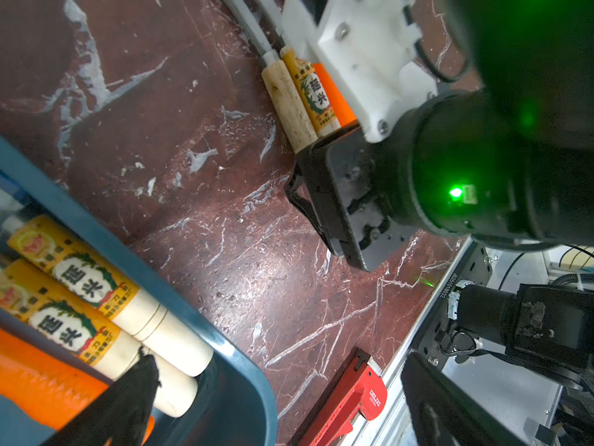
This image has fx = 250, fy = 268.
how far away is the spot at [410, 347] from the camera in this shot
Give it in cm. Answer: Roughly 33.6 centimetres from the viewpoint.
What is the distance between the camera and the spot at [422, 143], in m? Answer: The depth is 0.110 metres.
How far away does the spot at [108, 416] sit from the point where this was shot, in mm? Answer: It's 64 millimetres away.
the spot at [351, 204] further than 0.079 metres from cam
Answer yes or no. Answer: yes
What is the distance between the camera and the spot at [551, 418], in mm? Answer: About 629 millimetres from the camera.
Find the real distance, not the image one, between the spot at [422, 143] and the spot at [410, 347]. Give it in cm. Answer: Straight line: 30.6 centimetres.
